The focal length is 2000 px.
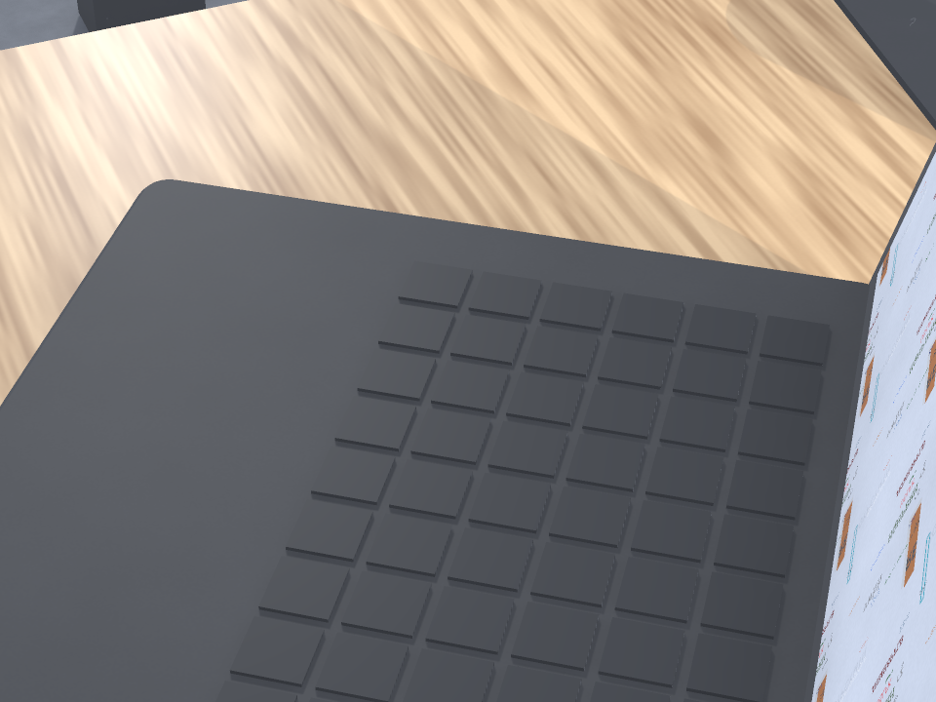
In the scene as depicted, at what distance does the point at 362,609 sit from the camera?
17.31 inches

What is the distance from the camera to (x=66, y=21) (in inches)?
90.40

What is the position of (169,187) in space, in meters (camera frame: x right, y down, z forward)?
(-0.084, -0.046, 0.565)

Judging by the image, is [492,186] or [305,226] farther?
[492,186]

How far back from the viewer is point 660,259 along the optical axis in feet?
1.771

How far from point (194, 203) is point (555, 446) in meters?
0.141

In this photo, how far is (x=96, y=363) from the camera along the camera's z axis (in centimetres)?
50.6

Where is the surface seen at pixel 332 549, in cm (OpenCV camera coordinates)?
(-3.1, 4.5, 45.4)

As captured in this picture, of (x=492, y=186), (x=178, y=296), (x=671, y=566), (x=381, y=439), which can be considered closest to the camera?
(x=671, y=566)

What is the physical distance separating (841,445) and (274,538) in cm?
13.8

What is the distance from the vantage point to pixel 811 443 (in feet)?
1.586

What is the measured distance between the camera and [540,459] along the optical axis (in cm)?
47.7

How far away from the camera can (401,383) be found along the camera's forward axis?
1.635 feet

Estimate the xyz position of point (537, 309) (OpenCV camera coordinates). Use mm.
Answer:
(18, -11, 523)

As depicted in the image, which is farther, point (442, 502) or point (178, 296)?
point (178, 296)

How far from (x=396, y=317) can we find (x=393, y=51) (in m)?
0.154

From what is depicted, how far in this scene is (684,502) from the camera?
46.7cm

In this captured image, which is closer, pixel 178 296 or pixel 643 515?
pixel 643 515

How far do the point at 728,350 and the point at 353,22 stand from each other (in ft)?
0.694

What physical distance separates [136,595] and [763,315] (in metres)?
0.181

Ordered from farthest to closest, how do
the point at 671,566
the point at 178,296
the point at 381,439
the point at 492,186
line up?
the point at 492,186 → the point at 178,296 → the point at 381,439 → the point at 671,566

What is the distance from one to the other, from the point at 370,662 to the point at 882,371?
0.136 m

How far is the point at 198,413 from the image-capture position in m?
0.491
